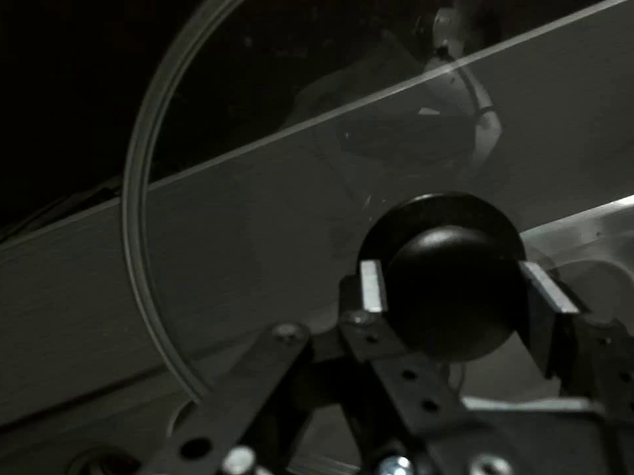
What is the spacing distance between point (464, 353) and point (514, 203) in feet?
0.586

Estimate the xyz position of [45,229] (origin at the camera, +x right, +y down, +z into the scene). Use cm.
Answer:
(-17.3, -0.5, 32.8)

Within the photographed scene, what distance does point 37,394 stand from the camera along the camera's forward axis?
369 millimetres

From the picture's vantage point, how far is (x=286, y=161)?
0.291 meters

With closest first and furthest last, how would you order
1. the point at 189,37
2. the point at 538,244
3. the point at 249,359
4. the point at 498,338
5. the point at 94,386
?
the point at 249,359, the point at 498,338, the point at 189,37, the point at 538,244, the point at 94,386

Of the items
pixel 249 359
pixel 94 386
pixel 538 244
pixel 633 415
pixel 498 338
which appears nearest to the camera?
pixel 633 415

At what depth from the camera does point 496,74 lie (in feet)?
0.907

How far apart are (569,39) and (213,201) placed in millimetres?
232

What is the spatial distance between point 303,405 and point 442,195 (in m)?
0.088

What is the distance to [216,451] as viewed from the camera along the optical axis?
8.5 centimetres

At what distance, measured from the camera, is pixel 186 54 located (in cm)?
18.3

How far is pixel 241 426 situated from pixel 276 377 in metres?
0.015

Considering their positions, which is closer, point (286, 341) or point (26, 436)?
point (286, 341)

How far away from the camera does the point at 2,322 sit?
0.351 metres

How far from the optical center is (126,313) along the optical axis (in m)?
0.344

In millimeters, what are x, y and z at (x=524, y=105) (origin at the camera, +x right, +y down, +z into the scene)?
(125, -80, 283)

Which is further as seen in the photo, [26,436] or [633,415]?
[26,436]

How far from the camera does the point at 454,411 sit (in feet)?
0.279

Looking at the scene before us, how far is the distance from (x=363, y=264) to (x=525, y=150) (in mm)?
185

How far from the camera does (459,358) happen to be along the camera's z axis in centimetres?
15.8

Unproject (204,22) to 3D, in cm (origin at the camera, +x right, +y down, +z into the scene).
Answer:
(-4.0, -7.8, 17.9)

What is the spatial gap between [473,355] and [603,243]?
0.212 metres

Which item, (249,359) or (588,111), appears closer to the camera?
(249,359)
